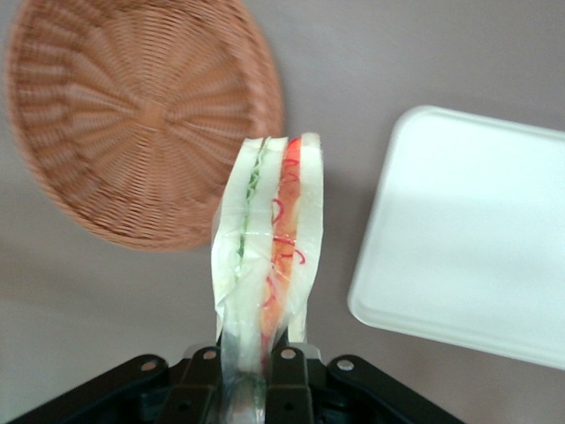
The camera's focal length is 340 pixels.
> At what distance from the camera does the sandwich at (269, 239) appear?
~5.4 inches
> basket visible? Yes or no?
yes
